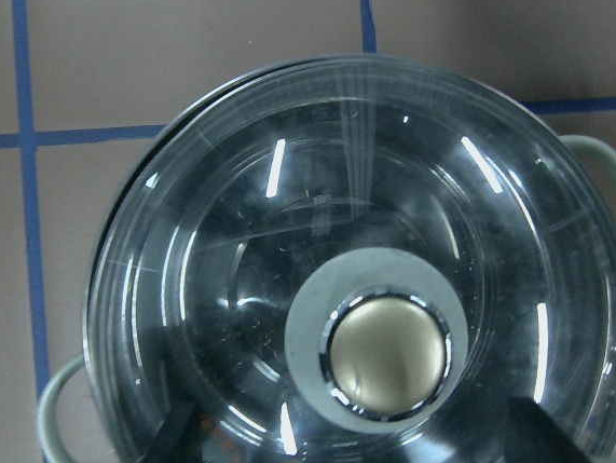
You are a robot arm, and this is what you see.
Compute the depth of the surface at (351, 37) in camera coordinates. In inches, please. It's roughly 14.2 inches from the lens.
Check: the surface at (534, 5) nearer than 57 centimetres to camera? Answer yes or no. Yes.
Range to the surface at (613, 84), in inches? Looks like 14.5 inches.
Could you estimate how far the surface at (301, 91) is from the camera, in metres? 0.214 metres.
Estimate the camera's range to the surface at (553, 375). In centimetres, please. The camera is 22.7 centimetres from the surface at (553, 375).
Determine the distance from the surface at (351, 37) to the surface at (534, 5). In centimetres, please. It comes to 13.8 centimetres.
